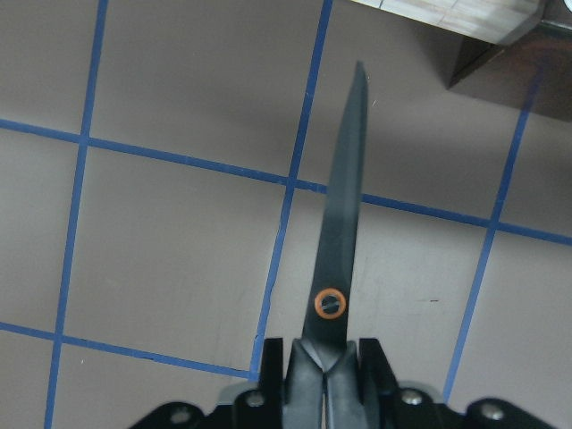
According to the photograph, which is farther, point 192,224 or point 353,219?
point 192,224

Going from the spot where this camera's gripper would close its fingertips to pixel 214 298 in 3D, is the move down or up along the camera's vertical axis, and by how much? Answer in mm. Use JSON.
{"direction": "down", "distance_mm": 43}

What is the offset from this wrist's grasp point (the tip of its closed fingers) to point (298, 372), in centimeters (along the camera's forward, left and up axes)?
(-1.8, 0.9, 0.4)

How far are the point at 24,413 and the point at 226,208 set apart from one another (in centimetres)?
36.8

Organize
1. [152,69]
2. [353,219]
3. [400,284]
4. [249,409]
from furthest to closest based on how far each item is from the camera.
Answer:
[400,284] → [152,69] → [353,219] → [249,409]

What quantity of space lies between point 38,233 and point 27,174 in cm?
6.9

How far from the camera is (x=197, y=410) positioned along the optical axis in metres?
0.11

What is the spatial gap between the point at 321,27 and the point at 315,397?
410mm

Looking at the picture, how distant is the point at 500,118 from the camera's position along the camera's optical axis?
0.46 meters

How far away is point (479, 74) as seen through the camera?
39.6 cm

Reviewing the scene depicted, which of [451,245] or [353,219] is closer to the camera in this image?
[353,219]

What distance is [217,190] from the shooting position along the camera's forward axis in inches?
18.71

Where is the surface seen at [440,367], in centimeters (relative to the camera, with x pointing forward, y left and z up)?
(50.4, -18.3, -18.8)

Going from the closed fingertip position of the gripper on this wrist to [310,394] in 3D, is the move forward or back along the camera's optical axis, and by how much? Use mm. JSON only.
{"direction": "back", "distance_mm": 22}

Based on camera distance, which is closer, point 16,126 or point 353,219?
point 353,219

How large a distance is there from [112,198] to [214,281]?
15.1cm

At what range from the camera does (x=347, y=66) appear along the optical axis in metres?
0.46

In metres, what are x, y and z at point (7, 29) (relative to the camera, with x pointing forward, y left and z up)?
(0.452, 0.311, 0.203)

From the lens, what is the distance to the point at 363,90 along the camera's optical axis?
16.3 cm

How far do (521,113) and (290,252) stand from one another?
11.95 inches

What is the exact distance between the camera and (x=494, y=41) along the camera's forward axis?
0.33m

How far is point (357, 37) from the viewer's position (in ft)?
1.48

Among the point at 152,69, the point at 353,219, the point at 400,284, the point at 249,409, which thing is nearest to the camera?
the point at 249,409

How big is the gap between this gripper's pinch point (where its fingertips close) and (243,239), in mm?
331

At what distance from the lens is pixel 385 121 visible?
0.46 m

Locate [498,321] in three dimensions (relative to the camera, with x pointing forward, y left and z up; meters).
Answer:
(0.495, -0.250, -0.129)

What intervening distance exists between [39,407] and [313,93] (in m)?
0.51
